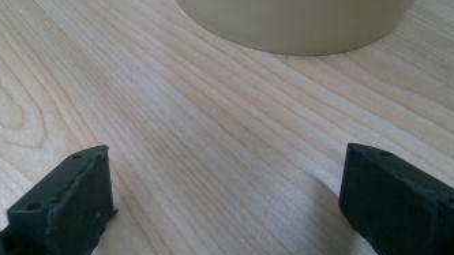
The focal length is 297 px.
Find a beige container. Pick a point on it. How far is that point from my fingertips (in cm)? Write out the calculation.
Where the fingertips would meet: at (224, 161), depth: about 11.2 cm
Beige container: at (295, 10), depth: about 11.4 cm
Ahead = object depth - fingertip depth = 11.4 - 11.2 = 0.2 cm
Right of the fingertips: about 2.8 cm
Down from the fingertips: about -5.9 cm
Straight-line distance = sqrt(ahead^2 + right^2 + down^2) = sqrt(0.2^2 + 2.8^2 + (-5.9)^2) = 6.5 cm
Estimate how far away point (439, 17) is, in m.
0.147
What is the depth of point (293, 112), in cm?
12.0
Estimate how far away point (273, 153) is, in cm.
11.1
